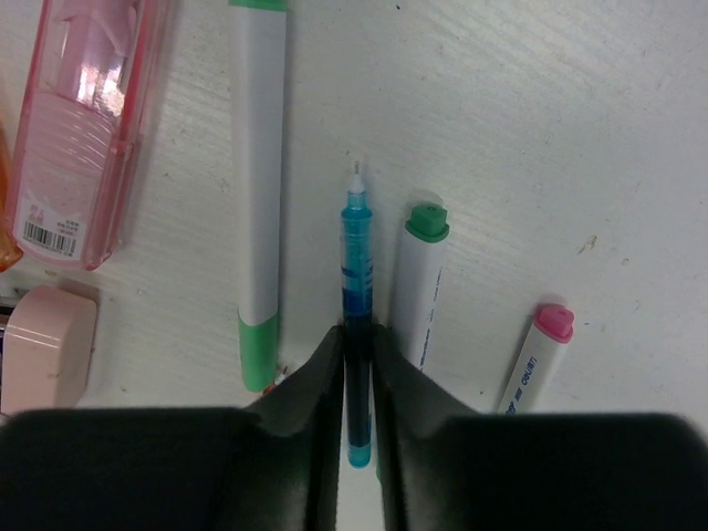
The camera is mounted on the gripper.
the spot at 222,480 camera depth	3.4cm
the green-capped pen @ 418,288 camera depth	13.7cm
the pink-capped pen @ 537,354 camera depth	14.6cm
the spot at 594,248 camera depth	13.5cm
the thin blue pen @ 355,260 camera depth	12.7cm
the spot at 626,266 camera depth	13.9cm
